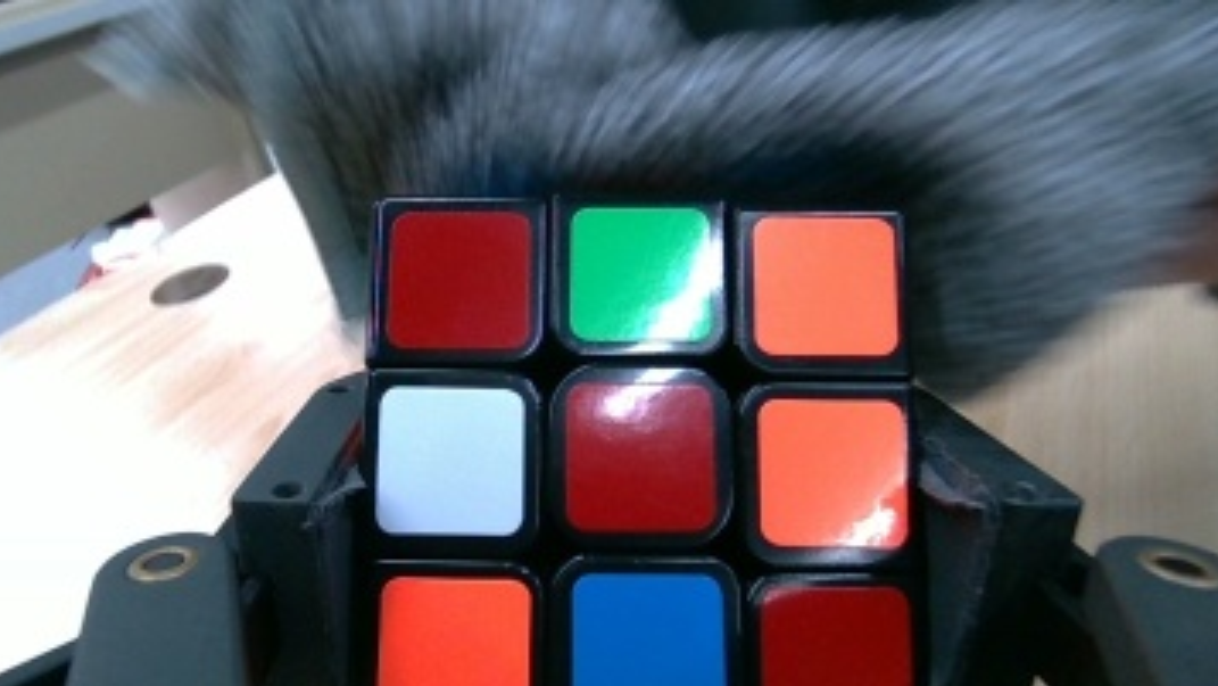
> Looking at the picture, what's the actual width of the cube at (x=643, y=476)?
2.0 cm
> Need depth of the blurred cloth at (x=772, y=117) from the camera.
9.3 cm
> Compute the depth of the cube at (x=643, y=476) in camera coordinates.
8.1 cm
